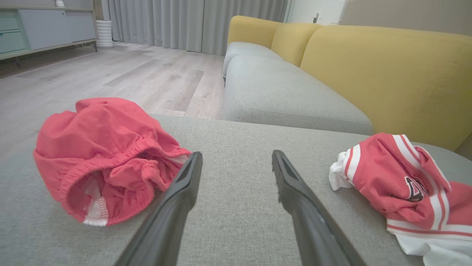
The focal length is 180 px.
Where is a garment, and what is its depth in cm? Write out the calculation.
Position in the image: (108, 157)
Edge pixels: (60, 202), (145, 113)
Span in the image = √((145 − 60)² + (202 − 113)²) = 123 px
Real span ≈ 13.4 cm
Depth = focal length × real span ÷ span in the image = 180 × 13.4 ÷ 123 = 19.6 cm
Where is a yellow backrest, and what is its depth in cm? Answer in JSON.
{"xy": [397, 69], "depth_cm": 65.6}
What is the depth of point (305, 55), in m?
1.463
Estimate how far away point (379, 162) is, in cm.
24.9
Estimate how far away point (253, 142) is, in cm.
34.8
